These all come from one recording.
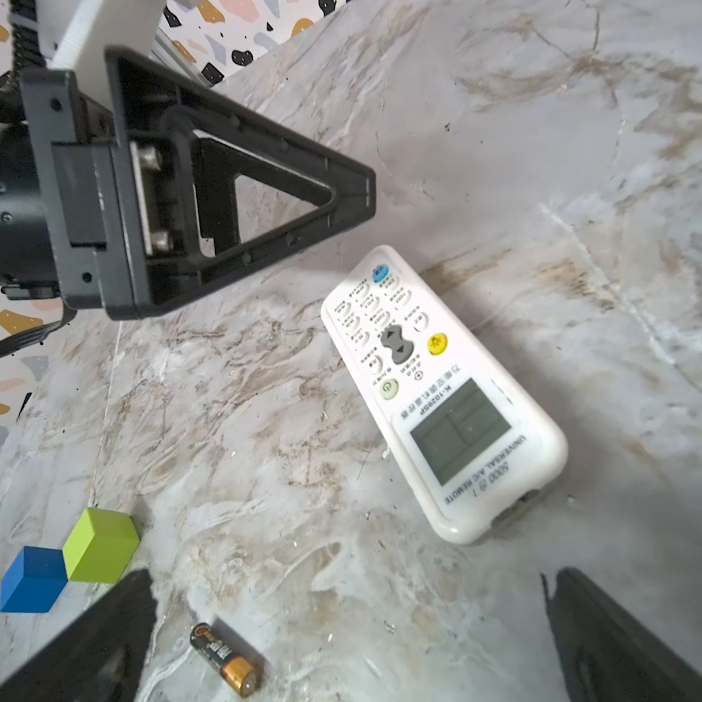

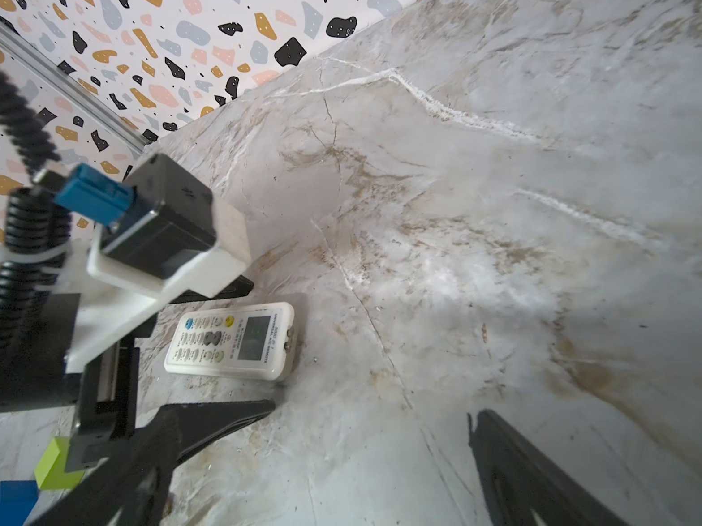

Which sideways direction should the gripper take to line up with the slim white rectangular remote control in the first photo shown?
right
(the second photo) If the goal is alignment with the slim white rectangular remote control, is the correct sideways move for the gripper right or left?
left
